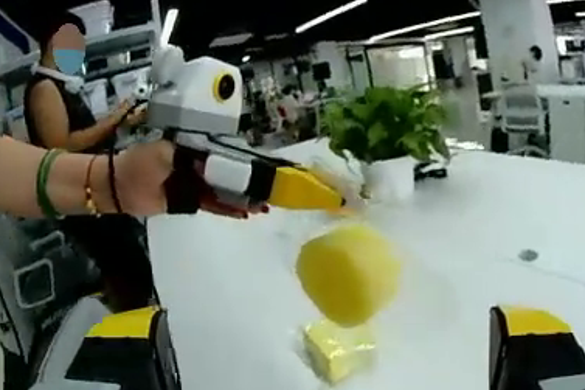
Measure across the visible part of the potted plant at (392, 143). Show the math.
Actual span: about 32.3 cm
Opposite edges: (329, 143), (444, 143)
Span in pixels = 444 - 329 = 115 px
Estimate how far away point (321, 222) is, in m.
0.857
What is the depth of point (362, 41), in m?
5.711
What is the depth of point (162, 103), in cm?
23.9
